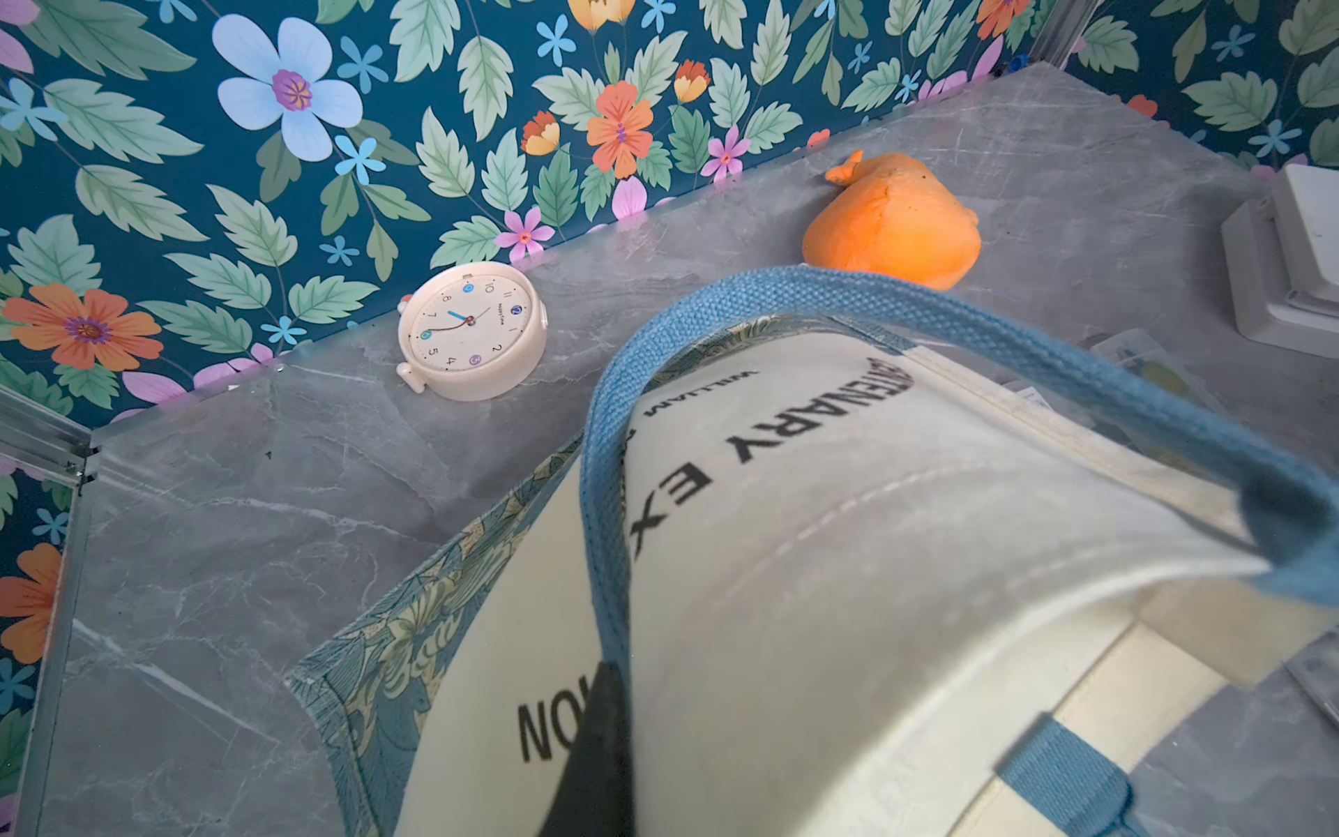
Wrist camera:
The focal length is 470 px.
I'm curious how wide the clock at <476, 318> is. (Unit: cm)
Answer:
13.1 centimeters
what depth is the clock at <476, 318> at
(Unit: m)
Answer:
0.421 meters
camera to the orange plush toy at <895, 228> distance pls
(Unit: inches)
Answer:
13.8 inches
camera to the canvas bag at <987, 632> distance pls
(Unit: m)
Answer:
0.055 meters
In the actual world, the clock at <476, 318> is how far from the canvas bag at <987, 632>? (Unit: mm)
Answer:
429 millimeters
